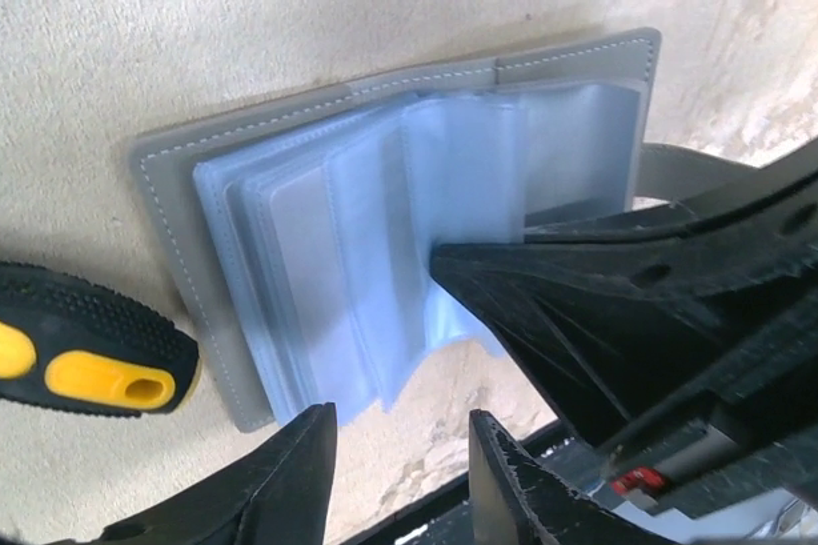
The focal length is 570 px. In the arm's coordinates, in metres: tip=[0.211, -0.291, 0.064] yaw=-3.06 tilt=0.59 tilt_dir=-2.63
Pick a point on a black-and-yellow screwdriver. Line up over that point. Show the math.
Black-and-yellow screwdriver: at (28, 332)
Going straight down, the gripper lands at: (339, 342)
Gap right in the picture ≈ -0.071 m
Gap up in the picture ≈ 0.035 m
Picture right, in the arm's axes = (cos(yaw), sin(yaw)) = (cos(-3.06), sin(-3.06)) = (-0.997, -0.082)
Picture up, in the arm's axes = (-sin(yaw), cos(yaw)) = (0.082, -0.997)
Move = gap right × picture right + gap up × picture up = -0.071 × (-0.997, -0.082) + 0.035 × (0.082, -0.997) = (0.074, -0.029) m
New position = tip + move = (0.211, -0.291) + (0.074, -0.029) = (0.285, -0.320) m
Distance to move = √(0.074² + (-0.029)²) = 0.079 m
Lined up already (within 0.02 m)? 0.079 ≥ 0.02, so no
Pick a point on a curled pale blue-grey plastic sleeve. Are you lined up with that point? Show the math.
Curled pale blue-grey plastic sleeve: at (420, 172)
Going straight down, the gripper lands at: (339, 342)
Gap right in the picture ≈ 0.033 m
Gap up in the picture ≈ 0.044 m
Picture right, in the arm's axes = (cos(yaw), sin(yaw)) = (cos(-3.06), sin(-3.06)) = (-0.997, -0.082)
Picture up, in the arm's axes = (-sin(yaw), cos(yaw)) = (0.082, -0.997)
Move = gap right × picture right + gap up × picture up = 0.033 × (-0.997, -0.082) + 0.044 × (0.082, -0.997) = (-0.029, -0.047) m
New position = tip + move = (0.211, -0.291) + (-0.029, -0.047) = (0.182, -0.338) m
Distance to move = √((-0.029)² + (-0.047)²) = 0.055 m
Lined up (within 0.02 m)? 0.055 ≥ 0.02, so no
